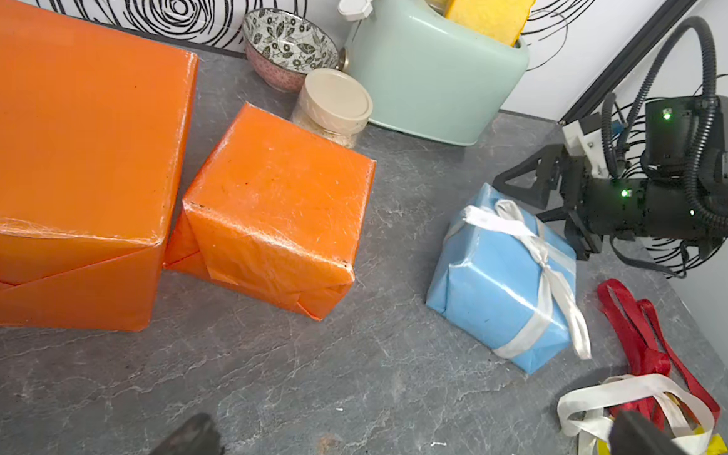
The spot at pixel (583, 136) sits 18.0 inches from the camera.
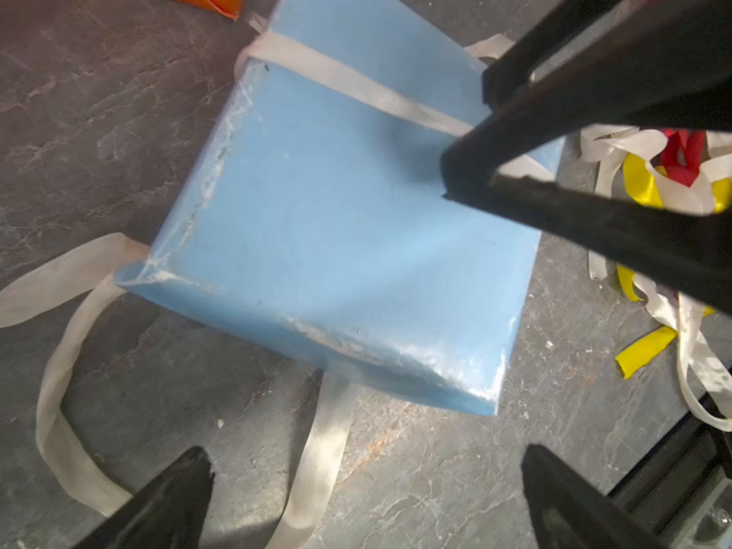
The spot at pixel (313, 445) sits 6.9 inches from the camera.
